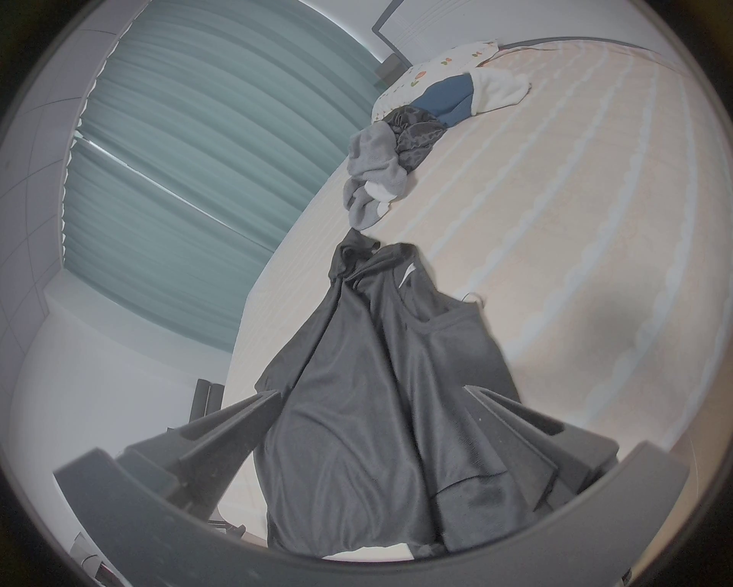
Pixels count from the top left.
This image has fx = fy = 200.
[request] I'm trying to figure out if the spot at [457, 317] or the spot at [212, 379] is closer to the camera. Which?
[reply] spot at [457, 317]
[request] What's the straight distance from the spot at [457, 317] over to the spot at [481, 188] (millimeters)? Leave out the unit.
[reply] 190
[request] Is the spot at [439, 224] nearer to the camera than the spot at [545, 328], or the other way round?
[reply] spot at [545, 328]
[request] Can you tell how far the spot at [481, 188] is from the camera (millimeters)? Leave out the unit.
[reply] 227
